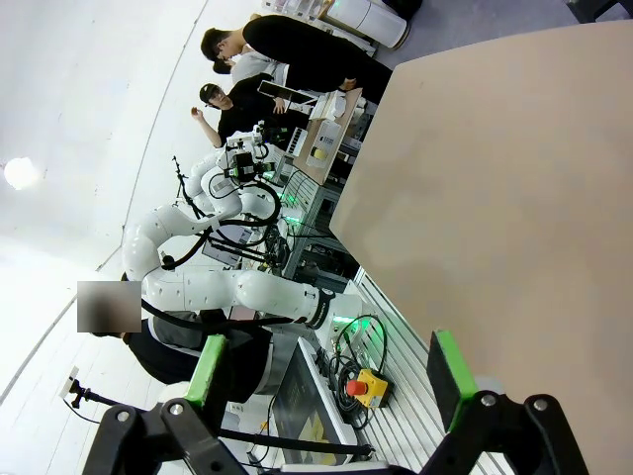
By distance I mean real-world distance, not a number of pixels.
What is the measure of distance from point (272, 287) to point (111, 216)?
12.166 feet

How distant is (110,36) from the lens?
9.956ft

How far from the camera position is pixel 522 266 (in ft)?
1.41

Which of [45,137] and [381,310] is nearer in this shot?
[381,310]

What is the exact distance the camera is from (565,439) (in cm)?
6.9

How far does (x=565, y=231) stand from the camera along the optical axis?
376 mm

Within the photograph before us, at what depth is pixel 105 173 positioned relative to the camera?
142.11 inches

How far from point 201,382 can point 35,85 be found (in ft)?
15.37

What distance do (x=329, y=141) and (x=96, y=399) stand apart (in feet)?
6.24

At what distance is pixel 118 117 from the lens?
3426mm

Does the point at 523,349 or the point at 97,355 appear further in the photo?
the point at 97,355

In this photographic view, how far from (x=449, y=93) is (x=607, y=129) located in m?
0.45

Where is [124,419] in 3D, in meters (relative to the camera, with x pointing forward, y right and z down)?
(0.080, -0.053, 0.048)

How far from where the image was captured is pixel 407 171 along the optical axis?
80.9 cm

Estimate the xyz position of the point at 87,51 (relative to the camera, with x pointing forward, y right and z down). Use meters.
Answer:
(3.015, -2.575, -2.133)

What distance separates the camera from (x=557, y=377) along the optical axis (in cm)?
32.2

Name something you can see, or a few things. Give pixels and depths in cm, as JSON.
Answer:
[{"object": "tan table", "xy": [514, 197], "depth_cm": 47.7}, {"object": "red emergency button", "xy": [368, 382], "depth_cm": 82.1}]

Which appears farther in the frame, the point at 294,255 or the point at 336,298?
the point at 294,255
